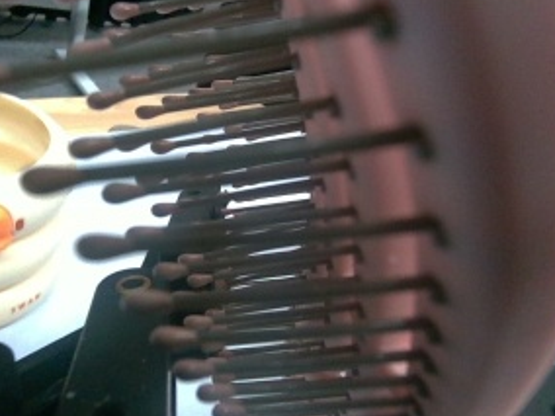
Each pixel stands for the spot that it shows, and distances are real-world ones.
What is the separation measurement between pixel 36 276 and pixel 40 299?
1.9 centimetres

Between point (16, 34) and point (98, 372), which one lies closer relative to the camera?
point (98, 372)

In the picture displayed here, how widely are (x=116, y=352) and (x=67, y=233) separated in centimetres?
25.5

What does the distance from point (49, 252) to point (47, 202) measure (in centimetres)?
3.9

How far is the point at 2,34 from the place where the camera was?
167.0 centimetres

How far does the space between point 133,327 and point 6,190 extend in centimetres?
13.8

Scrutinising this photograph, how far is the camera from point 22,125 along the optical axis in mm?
214

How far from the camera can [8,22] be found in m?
1.730

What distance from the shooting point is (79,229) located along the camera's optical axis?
11.50 inches

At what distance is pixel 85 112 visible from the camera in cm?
43.2

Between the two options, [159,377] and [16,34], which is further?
[16,34]

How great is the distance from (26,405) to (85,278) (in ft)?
0.737

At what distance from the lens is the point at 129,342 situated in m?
0.064

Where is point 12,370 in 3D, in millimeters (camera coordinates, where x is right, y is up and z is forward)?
(-38, -23, 57)

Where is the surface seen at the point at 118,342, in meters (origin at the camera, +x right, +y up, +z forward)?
(-0.025, -0.021, 0.064)

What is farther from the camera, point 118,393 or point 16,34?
point 16,34

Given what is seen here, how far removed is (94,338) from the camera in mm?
64

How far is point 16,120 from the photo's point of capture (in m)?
0.213

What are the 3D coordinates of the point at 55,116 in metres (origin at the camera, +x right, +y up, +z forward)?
(-0.224, 0.093, 0.409)

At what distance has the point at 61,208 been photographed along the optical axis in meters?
0.201
